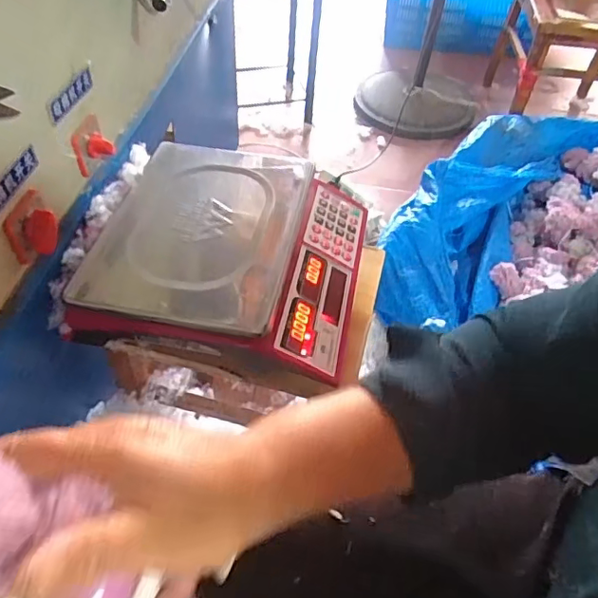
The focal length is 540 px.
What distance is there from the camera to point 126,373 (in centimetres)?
76.8

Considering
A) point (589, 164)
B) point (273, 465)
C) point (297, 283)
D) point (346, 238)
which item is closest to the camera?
point (273, 465)

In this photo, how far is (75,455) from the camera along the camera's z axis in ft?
0.784

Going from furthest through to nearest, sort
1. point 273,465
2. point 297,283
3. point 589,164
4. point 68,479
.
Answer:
point 589,164 → point 297,283 → point 273,465 → point 68,479

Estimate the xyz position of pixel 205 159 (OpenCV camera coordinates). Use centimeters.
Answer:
(-13.0, -19.6, 73.9)

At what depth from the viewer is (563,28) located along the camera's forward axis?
1430 mm

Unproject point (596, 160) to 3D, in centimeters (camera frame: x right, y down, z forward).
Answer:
(90.4, -42.1, 157.2)

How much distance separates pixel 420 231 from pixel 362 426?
0.962 metres

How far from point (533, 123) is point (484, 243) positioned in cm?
50.2

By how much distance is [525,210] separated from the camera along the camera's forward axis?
144.3 cm

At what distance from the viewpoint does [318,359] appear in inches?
24.00

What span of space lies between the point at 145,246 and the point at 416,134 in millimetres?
1319

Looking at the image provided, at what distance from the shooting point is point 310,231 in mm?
698

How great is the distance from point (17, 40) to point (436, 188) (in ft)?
3.160

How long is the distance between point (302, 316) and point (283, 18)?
122.1 centimetres

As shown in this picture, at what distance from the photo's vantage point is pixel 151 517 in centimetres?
23.0

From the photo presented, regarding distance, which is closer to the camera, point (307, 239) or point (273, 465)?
point (273, 465)

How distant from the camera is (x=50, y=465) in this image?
0.770ft

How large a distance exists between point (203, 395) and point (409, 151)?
1124 mm

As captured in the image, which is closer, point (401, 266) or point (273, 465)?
point (273, 465)

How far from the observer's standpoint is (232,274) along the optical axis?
1.996 ft

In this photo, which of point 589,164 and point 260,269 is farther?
point 589,164

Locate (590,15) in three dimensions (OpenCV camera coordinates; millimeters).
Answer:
(910, -882, 1561)
